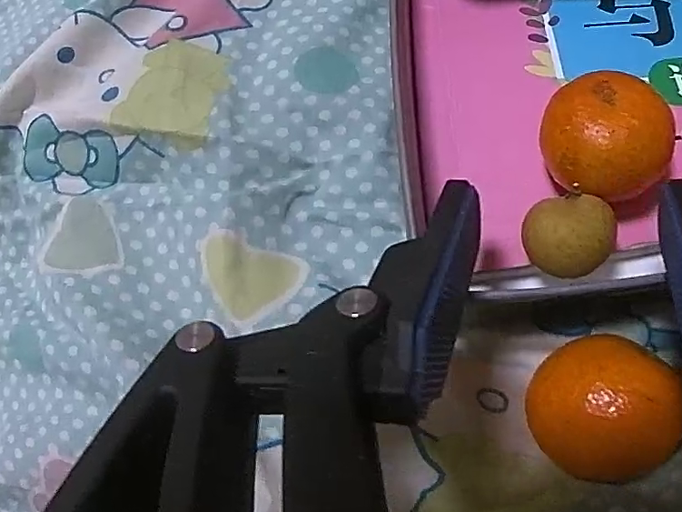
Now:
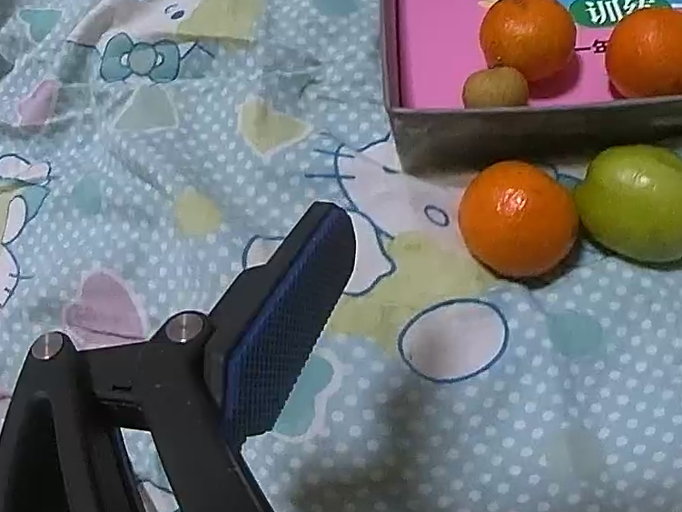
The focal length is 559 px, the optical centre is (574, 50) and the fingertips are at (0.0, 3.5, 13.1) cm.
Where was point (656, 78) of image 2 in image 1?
out of view
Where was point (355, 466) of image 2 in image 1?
out of view
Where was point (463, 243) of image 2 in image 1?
[533, 439]
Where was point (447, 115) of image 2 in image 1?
[505, 273]
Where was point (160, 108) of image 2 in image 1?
[97, 235]
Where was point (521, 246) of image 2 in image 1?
[617, 453]
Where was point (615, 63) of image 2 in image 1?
out of view
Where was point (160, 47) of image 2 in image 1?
[92, 139]
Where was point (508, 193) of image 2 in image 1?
[597, 388]
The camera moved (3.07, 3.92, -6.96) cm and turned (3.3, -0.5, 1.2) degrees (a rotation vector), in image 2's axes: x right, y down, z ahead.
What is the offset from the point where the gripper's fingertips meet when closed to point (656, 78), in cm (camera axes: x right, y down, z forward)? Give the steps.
Same point in image 1: out of view, so can't triangulate
Estimated depth ≈ 20.9 cm
Right of the camera = (x − centre x) × depth / focal length = (656 − 574) × 20.9 / 559 = 3.1 cm
Down from the camera = (y − centre y) × depth / focal length = (78 − 50) × 20.9 / 559 = 1.0 cm
Offset = (right, down, depth) − fingertips = (3.1, 1.0, 20.9) − (0.0, 3.5, 13.1) = (3.1, -2.5, 7.8) cm
Between the fingers? no
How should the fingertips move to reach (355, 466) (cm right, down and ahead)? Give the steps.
Same point in image 1: out of view, so can't triangulate
Estimated depth ≈ 11.5 cm
Right of the camera ≈ -6.1 cm
Down from the camera ≈ 11.6 cm
Offset = (right, down, depth) − fingertips = (-6.1, 11.6, 11.5) − (0.0, 3.5, 13.1) = (-6.1, 8.1, -1.6) cm
Between the fingers? no
